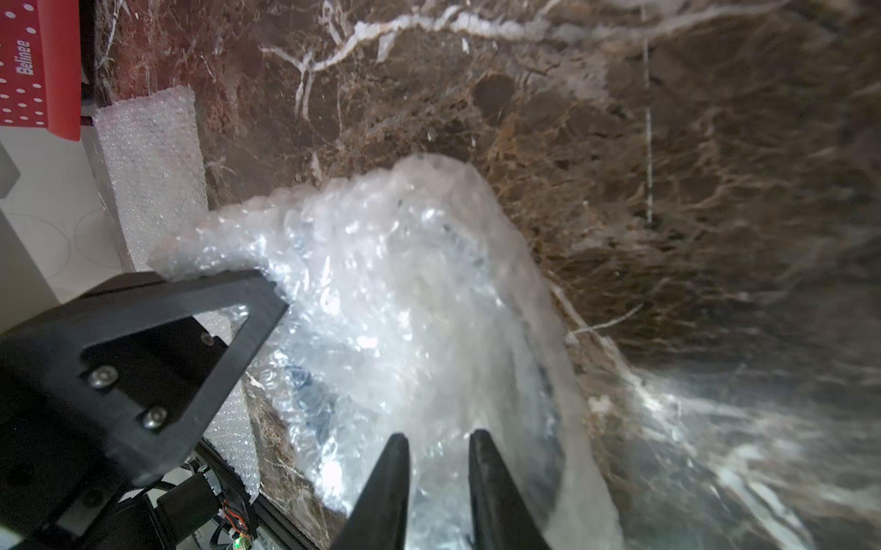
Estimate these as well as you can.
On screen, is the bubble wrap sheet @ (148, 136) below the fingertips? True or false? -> False.
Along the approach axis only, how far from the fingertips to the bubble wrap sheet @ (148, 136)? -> Something like 25.9 centimetres.
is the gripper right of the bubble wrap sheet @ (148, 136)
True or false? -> true
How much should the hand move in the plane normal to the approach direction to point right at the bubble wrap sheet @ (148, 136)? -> Move 28.6 centimetres to the left and 6.6 centimetres up.
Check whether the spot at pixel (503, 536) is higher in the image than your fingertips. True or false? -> False.
